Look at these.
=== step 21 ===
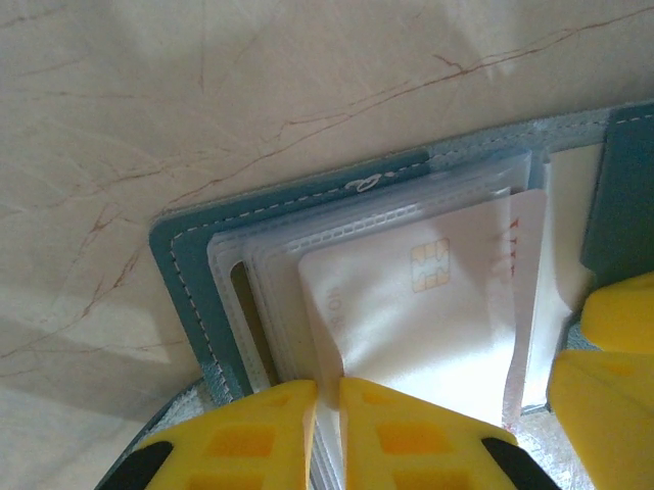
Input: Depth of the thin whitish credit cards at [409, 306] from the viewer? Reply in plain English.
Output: Along the camera's viewing axis, the thin whitish credit cards at [409, 306] is 85 mm out.
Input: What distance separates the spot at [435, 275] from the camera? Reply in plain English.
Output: Looking through the camera, the spot at [435, 275] is about 84 mm away.
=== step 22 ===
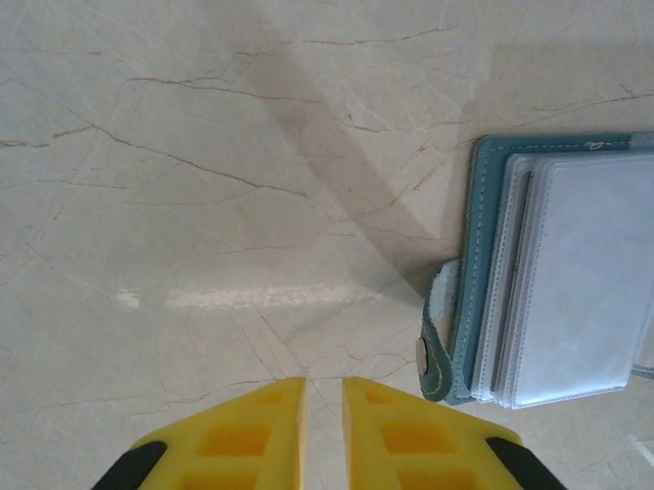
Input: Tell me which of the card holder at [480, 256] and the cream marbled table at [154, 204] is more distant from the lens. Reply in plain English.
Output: Ranking the card holder at [480, 256] and the cream marbled table at [154, 204] by depth, the farther comes out as the card holder.
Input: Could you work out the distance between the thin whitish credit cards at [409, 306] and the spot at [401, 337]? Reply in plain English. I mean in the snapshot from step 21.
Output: From the thin whitish credit cards at [409, 306] to the spot at [401, 337] it is 8 mm.
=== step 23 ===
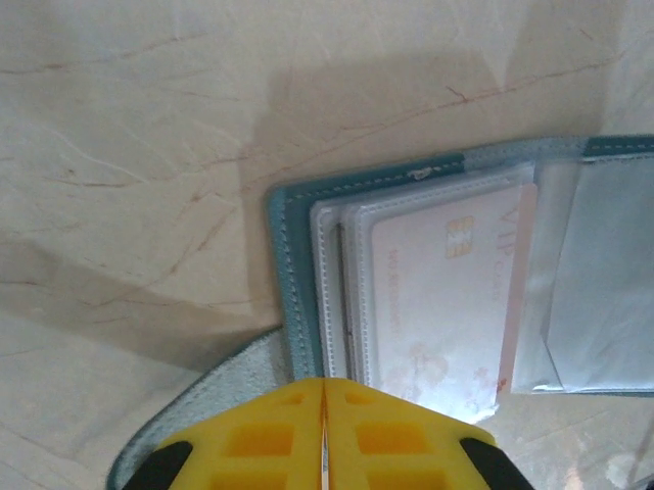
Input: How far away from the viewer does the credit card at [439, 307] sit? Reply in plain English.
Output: Seen from the camera, the credit card at [439, 307] lies at a depth of 118 mm.
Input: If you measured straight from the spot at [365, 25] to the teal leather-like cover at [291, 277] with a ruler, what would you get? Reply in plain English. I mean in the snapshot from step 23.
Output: A straight line from the spot at [365, 25] to the teal leather-like cover at [291, 277] would be 63 mm long.
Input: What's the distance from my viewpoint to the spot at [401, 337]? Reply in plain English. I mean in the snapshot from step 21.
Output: The spot at [401, 337] is at a depth of 88 mm.
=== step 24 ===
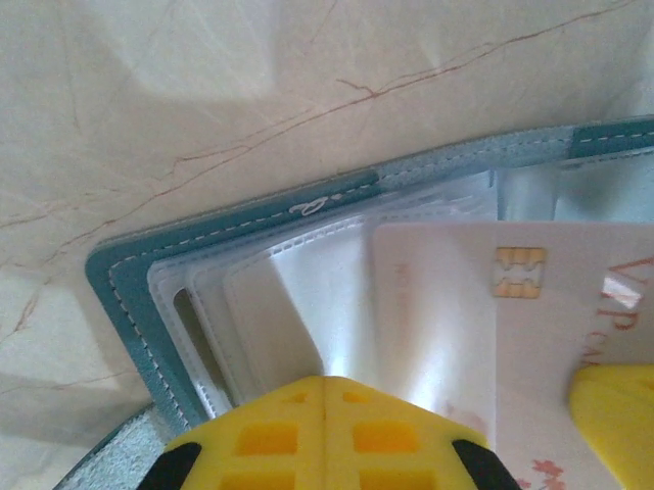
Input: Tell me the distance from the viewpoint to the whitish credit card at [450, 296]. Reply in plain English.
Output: The whitish credit card at [450, 296] lies at roughly 82 mm from the camera.
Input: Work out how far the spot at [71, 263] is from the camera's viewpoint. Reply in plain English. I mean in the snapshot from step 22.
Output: The distance between the lens and the spot at [71, 263] is 113 mm.
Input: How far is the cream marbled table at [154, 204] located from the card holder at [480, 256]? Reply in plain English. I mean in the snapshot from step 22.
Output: A string stretched from the cream marbled table at [154, 204] to the card holder at [480, 256] would measure 105 mm.
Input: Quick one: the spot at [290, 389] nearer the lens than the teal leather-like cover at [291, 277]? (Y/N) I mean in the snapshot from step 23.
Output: Y.
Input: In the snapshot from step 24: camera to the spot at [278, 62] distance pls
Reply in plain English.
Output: The camera is separated from the spot at [278, 62] by 68 mm.
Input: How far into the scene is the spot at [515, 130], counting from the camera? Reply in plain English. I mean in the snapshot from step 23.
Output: The spot at [515, 130] has a depth from the camera of 121 mm.
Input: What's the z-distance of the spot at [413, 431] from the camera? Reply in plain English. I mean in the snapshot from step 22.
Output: Measured from the camera, the spot at [413, 431] is 71 mm away.
